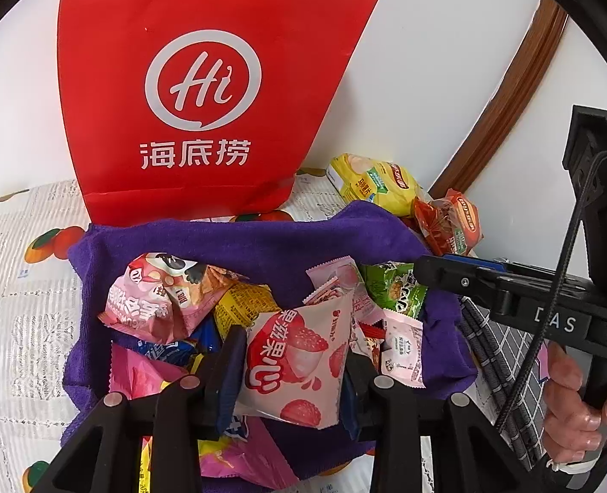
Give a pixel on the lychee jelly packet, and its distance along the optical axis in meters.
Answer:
[290, 366], 0.092 meters

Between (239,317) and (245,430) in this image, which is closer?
(245,430)

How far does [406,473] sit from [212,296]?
0.15 m

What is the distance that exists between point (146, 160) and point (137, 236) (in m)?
0.07

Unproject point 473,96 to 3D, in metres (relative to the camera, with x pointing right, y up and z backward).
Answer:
(0.358, 0.319, -0.395)

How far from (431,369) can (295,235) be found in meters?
0.20

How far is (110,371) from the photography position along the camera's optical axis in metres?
0.12

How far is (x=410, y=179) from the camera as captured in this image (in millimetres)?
422

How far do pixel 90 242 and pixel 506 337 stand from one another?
49.9 centimetres

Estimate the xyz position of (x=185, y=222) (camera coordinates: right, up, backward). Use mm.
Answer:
(-103, 22, -213)

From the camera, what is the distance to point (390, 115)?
389 mm

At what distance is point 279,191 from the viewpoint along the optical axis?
0.28m

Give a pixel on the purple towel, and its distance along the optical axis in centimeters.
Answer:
(256, 242), 24.3 centimeters

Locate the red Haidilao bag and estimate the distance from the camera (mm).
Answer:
(205,97), 161 mm

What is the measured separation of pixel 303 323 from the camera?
101 mm

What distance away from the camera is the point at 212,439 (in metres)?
0.06

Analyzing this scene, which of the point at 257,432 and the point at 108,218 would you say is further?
the point at 108,218

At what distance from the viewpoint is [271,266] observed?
0.815 feet

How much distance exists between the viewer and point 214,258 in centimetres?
22.6

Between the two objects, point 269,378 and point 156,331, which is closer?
point 269,378
